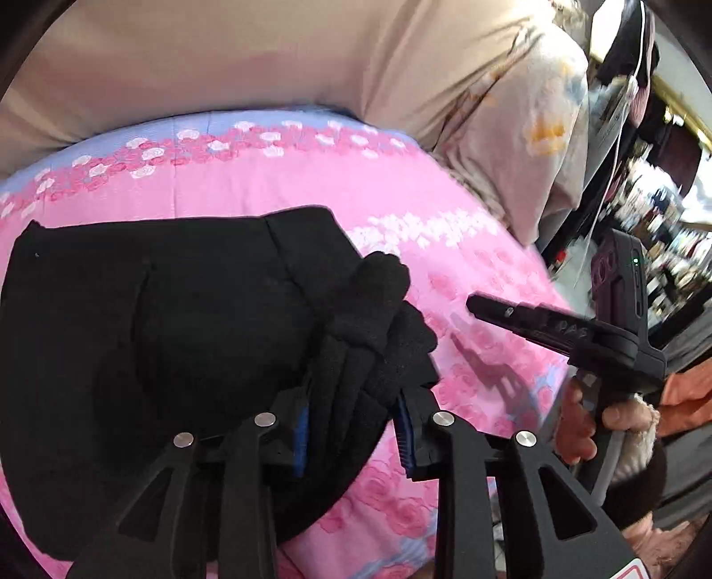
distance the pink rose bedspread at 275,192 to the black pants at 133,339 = 0.235 meters.
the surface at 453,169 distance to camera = 0.624 meters.
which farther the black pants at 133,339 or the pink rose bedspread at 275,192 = The pink rose bedspread.
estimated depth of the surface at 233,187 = 0.286 meters.
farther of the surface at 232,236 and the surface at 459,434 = The surface at 232,236.
